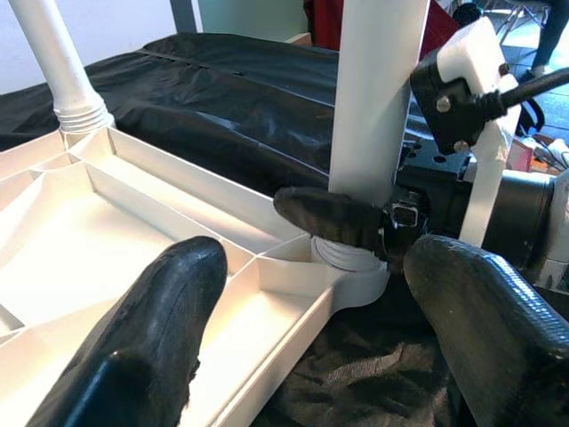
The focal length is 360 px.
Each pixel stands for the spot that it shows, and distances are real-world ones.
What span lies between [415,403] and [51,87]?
395mm

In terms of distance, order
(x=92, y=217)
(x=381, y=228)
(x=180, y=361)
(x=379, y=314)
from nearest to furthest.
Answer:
(x=180, y=361) → (x=381, y=228) → (x=379, y=314) → (x=92, y=217)

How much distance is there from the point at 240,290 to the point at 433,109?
0.140 metres

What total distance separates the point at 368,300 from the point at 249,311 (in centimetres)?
7.3

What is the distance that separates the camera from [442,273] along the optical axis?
8.5 centimetres

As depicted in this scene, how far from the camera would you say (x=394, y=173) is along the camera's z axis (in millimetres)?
184

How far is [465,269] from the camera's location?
0.077 meters

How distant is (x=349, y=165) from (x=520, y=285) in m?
0.121

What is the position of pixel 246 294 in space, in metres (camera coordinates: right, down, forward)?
(-0.025, 0.048, 0.216)

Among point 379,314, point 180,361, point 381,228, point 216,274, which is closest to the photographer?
point 180,361

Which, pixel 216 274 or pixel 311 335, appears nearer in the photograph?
pixel 216 274

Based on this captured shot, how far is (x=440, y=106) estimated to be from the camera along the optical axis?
148 millimetres

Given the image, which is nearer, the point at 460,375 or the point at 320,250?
the point at 460,375

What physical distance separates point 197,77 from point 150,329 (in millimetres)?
491

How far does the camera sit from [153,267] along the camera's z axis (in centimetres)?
7.7

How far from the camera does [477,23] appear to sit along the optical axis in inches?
5.86

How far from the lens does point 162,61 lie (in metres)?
0.564

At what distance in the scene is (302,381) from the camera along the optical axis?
7.63 inches

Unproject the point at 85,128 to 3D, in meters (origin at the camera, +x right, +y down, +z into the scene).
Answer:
(-0.202, -0.085, 0.357)

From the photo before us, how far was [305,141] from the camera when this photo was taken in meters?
0.372

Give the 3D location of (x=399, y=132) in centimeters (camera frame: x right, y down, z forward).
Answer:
(5.4, -3.9, 17.3)

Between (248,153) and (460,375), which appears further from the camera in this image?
(248,153)

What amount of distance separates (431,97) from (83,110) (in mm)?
332
